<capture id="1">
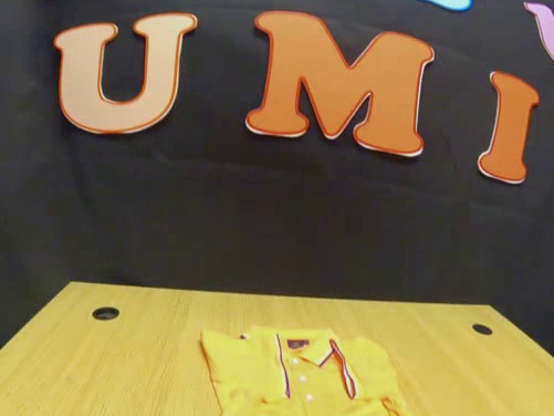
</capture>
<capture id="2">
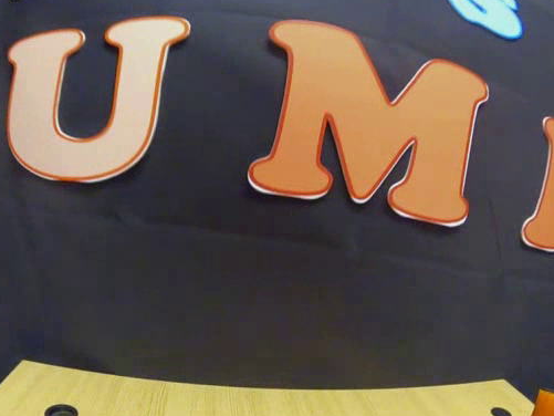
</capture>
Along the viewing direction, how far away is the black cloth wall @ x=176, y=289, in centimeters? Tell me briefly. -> Close to 49.4 centimeters.
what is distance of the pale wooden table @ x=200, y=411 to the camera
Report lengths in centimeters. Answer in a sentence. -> It's roughly 46.0 centimeters from the lens.
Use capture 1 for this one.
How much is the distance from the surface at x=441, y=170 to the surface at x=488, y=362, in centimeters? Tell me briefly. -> roughly 43.3 centimeters
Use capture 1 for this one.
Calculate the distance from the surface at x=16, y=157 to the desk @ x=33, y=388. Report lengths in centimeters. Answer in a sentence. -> That's roughly 54.0 centimeters.
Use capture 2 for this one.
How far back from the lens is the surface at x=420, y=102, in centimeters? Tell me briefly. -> Roughly 50.8 centimeters.
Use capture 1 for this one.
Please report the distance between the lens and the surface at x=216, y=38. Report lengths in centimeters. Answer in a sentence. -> It's roughly 59.5 centimeters from the lens.
